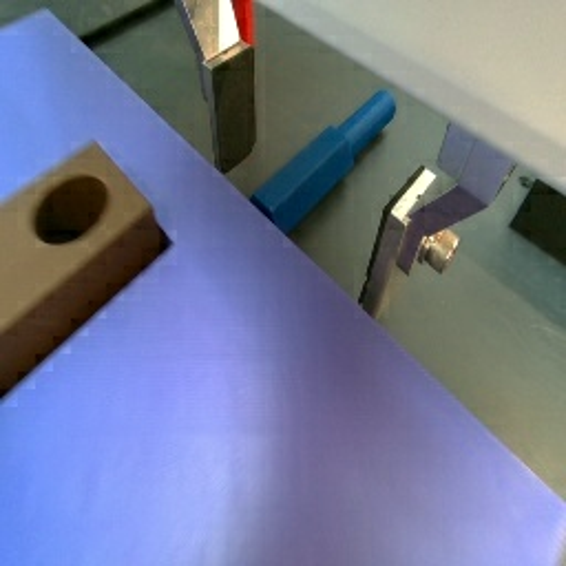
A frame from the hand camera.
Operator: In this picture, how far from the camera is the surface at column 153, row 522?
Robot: Roughly 2.6 inches.
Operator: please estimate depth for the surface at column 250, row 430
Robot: It's about 2.9 inches away.
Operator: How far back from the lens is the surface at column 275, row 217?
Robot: Maybe 6.0 inches.
